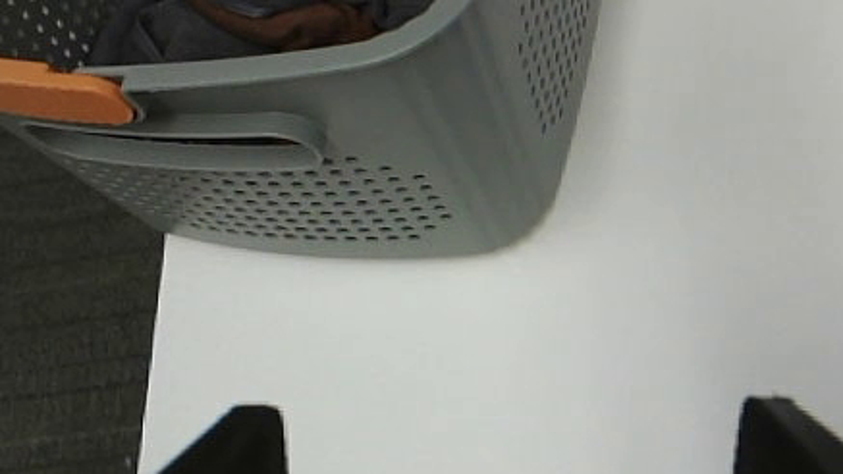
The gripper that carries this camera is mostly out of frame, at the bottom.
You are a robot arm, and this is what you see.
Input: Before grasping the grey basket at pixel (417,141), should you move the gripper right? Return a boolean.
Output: False
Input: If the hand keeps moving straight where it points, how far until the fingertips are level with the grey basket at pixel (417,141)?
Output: 23 cm or so.
